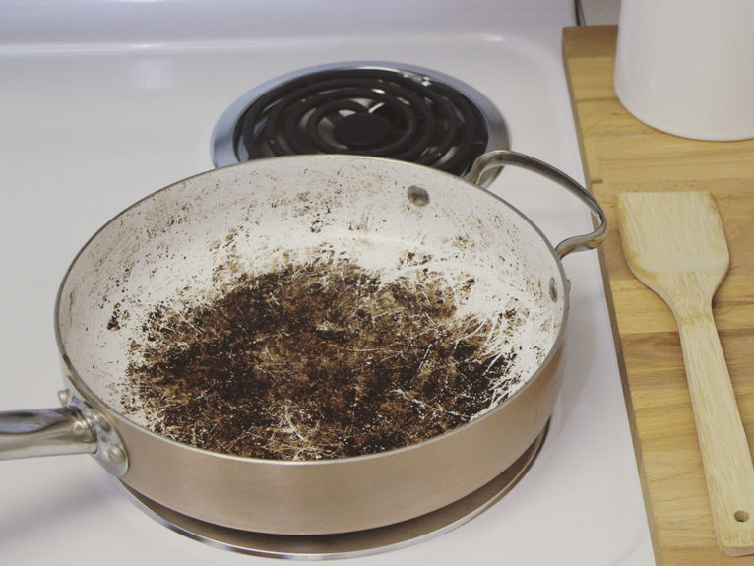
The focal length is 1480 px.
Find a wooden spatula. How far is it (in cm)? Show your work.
Location: (688, 289)
Edges: (661, 192), (749, 552)
Size in pixels = √((749 − 661)² + (552 − 192)²) = 371 px
True size ≈ 21.9 cm
Distance from the camera = focal length × true size / size in pixels = 1480 × 21.9 / 371 = 87.4 cm
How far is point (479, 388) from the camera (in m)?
0.832
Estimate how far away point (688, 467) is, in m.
0.806
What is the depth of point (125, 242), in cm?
88.8
